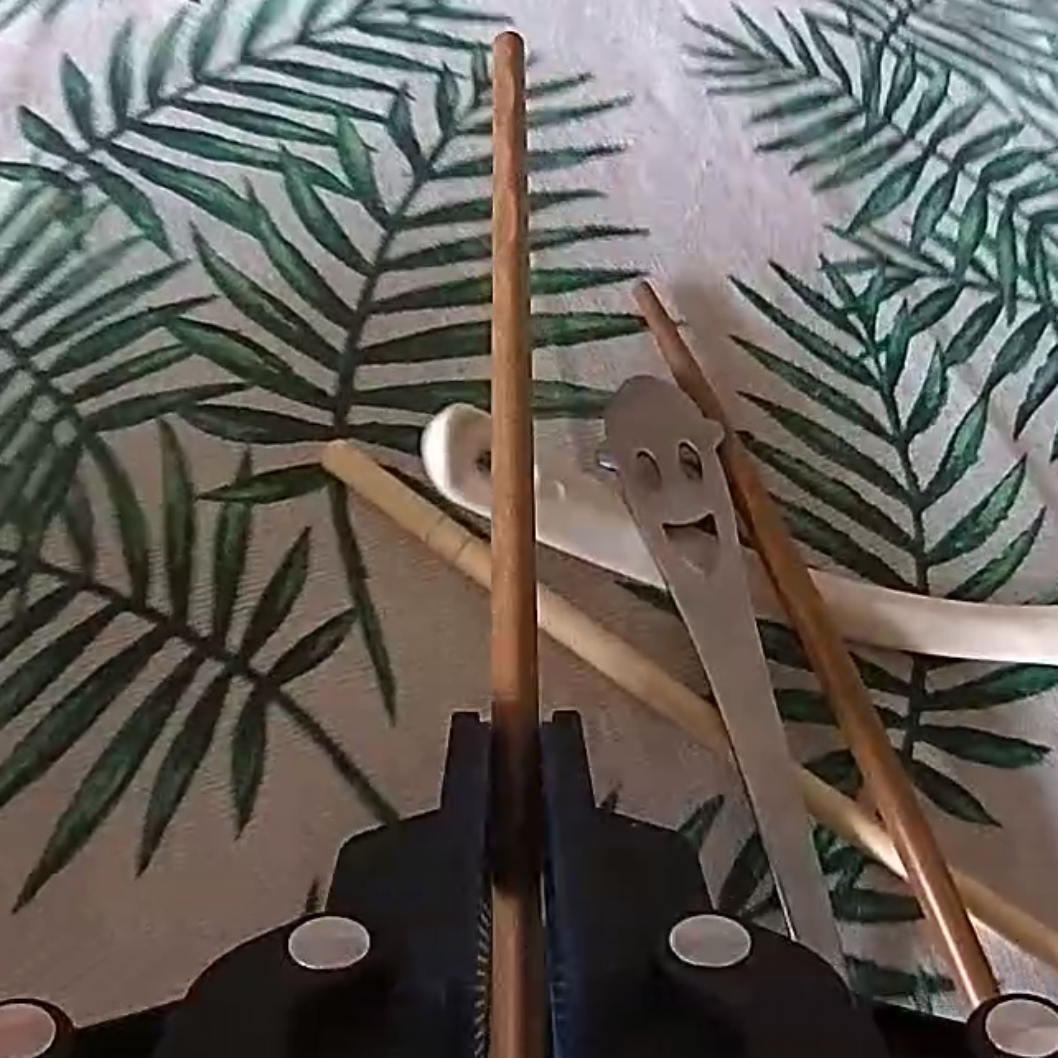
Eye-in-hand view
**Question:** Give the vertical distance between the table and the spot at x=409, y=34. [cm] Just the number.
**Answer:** 0.0

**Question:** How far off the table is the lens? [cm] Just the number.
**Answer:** 14.4

